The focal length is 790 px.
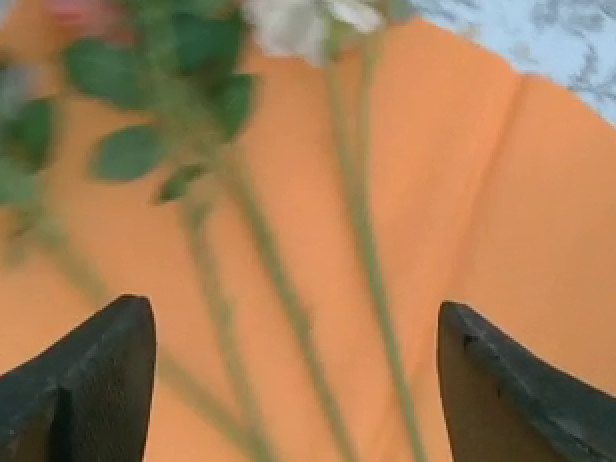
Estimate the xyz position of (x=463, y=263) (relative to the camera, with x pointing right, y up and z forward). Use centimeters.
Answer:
(8.8, -1.8, 45.0)

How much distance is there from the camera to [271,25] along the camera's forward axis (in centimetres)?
42.7

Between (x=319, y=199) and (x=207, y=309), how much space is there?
88mm

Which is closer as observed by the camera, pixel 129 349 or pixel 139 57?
pixel 129 349

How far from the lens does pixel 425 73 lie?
1.564 ft

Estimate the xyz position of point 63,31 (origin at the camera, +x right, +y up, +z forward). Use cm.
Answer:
(-13.1, 10.7, 41.2)

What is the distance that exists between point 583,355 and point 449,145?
0.474 ft

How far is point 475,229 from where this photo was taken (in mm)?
459

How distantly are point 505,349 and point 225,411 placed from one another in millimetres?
290

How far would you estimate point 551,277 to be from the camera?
1.528ft

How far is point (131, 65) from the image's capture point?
14.66 inches

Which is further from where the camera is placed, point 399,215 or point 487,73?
point 487,73

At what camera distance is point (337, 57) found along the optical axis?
0.446m

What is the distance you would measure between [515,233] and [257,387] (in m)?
0.182

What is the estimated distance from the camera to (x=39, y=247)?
382 millimetres

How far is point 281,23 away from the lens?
42.6cm

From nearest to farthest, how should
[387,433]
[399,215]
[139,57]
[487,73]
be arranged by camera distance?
[139,57], [387,433], [399,215], [487,73]

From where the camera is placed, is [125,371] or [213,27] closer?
[125,371]

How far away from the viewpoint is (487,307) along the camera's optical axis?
17.61 inches

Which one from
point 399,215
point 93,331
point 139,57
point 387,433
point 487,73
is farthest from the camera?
point 487,73

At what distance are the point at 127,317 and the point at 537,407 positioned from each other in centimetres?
7.0

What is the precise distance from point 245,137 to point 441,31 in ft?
0.498

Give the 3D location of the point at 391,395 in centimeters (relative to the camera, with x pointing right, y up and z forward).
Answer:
(4.4, -8.6, 41.5)
